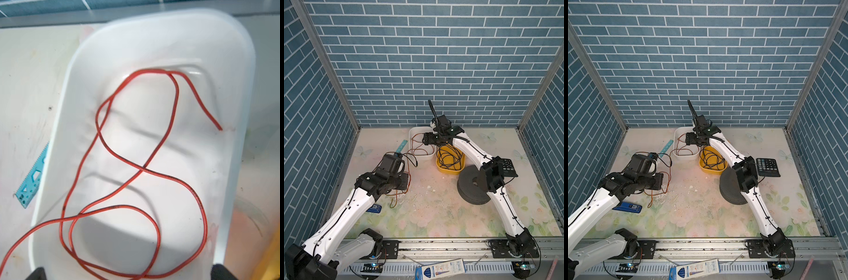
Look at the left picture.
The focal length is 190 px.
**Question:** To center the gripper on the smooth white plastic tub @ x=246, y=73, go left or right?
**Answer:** right

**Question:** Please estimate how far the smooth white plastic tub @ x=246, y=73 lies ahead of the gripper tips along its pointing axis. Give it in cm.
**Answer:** about 8.7 cm

